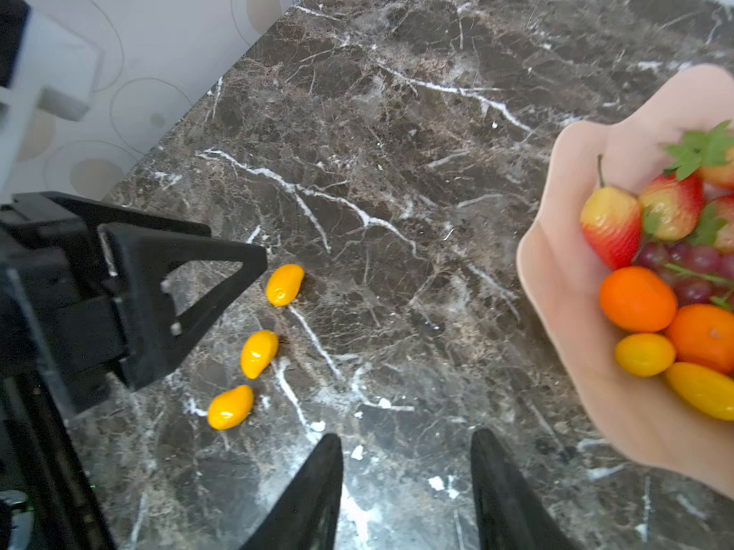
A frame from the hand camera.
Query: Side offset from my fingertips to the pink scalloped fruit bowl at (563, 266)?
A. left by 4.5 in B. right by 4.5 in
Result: B
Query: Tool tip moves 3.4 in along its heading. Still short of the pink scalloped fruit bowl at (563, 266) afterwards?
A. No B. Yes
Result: B
